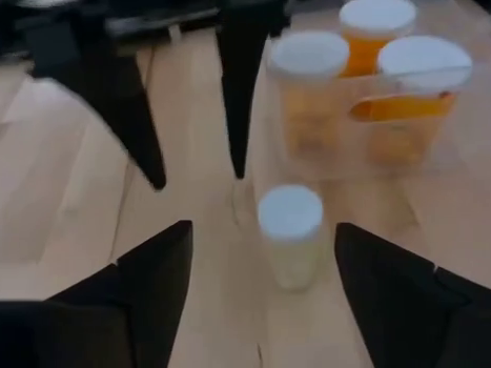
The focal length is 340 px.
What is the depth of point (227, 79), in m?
0.15
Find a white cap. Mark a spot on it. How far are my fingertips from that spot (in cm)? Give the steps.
Where the fingertips would meet: at (271, 241), depth ≈ 11.0 cm
White cap: at (290, 205), depth ≈ 14.3 cm
Forward = object depth − fingertip depth = 14.3 − 11.0 = 3.3 cm
Right of the fingertips ≈ 1.1 cm
Down from the fingertips ≈ -0.9 cm
Total distance = √(forward² + right² + down²) = √(3.3² + 1.1² + (-0.9)²) = 3.6 cm
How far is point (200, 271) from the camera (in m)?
0.20
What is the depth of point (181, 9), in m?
0.15
